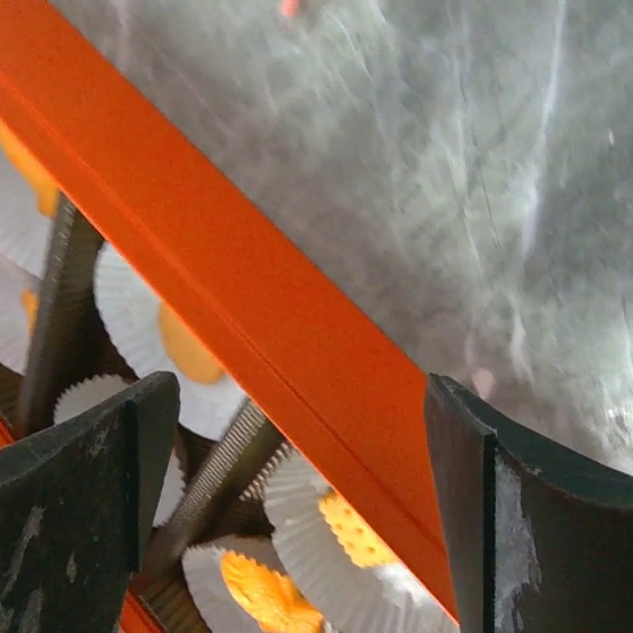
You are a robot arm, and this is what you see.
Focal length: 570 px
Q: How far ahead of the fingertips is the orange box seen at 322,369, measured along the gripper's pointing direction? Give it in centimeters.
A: 1.8 cm
